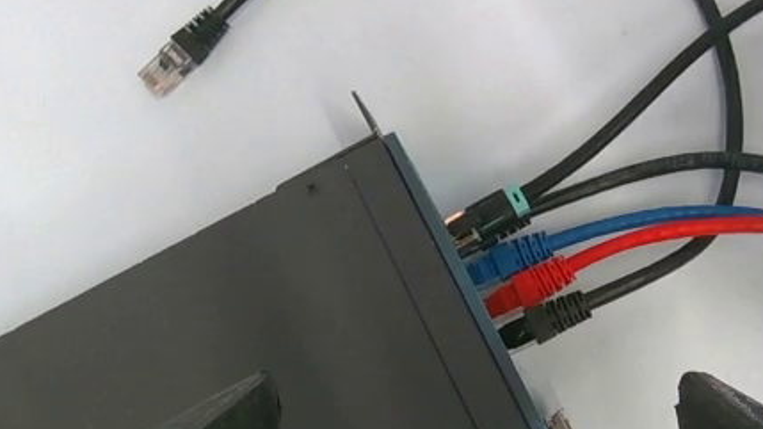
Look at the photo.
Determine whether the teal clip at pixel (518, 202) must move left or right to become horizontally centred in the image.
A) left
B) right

A

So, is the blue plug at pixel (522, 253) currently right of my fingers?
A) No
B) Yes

B

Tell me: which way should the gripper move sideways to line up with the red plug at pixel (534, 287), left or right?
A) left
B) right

B

